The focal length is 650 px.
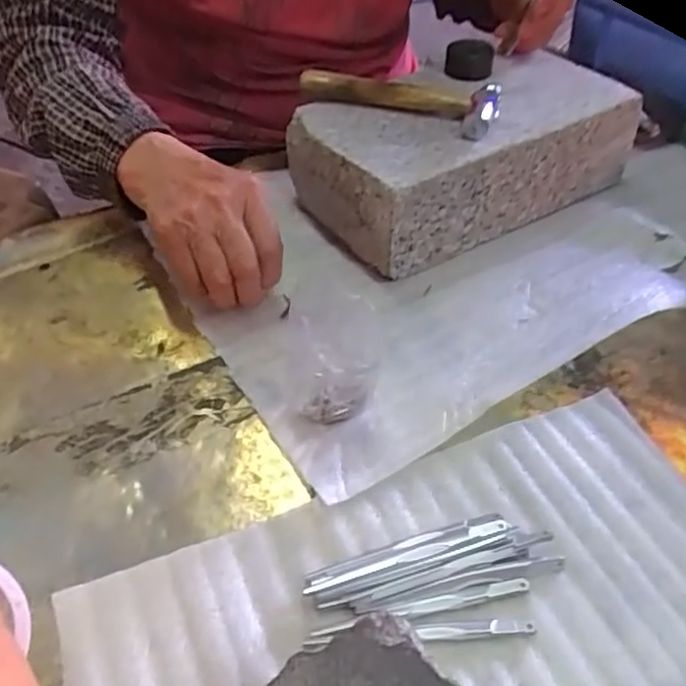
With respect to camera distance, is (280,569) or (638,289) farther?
(638,289)

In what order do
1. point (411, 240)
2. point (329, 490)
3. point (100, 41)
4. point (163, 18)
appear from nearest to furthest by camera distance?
point (329, 490) < point (411, 240) < point (100, 41) < point (163, 18)

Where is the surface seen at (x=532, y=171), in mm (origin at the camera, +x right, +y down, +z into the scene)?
(140, -127, 478)

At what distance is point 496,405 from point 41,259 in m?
0.361

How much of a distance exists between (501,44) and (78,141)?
0.354 metres

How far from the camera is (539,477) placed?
0.348 metres

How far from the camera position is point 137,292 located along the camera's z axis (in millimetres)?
470

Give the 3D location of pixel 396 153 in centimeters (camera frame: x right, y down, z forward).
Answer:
(3.7, -13.1, 44.9)

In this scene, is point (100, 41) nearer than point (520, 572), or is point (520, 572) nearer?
point (520, 572)

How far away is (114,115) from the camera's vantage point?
0.474m

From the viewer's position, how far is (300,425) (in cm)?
37.7

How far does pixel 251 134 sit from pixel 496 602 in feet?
1.807

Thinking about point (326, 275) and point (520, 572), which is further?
point (326, 275)

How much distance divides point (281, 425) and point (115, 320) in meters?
0.152

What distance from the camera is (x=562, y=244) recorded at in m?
0.487

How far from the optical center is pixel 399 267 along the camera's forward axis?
45.9cm

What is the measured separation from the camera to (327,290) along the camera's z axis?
459 millimetres

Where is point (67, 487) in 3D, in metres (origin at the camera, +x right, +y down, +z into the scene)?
(-0.150, 0.078, 0.352)

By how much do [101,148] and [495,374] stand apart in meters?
0.317

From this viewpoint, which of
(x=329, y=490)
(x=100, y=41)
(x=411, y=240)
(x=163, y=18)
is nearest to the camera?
(x=329, y=490)

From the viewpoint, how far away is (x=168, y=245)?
16.87 inches

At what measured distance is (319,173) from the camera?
0.488 m

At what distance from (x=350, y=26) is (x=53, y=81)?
0.336 m
